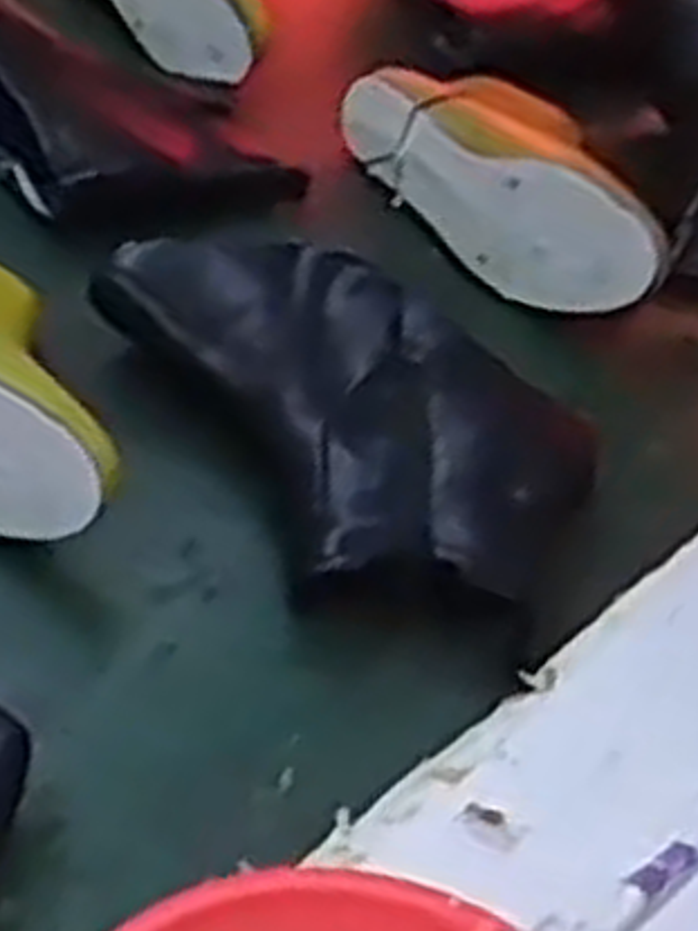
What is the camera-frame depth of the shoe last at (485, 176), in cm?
96.1
